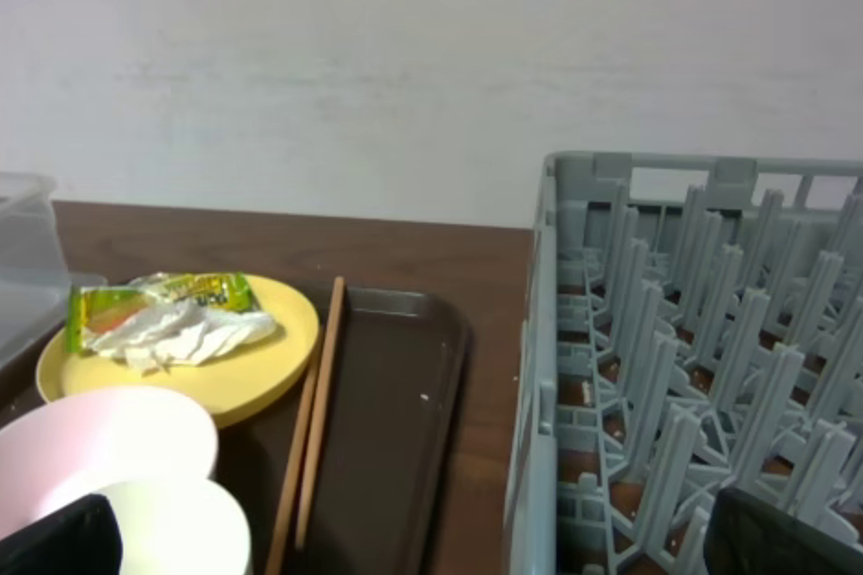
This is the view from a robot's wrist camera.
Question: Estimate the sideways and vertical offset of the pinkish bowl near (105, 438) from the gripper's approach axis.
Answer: Left by 6.2 in, down by 4.4 in.

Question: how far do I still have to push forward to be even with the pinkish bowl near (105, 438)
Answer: 7.4 in.

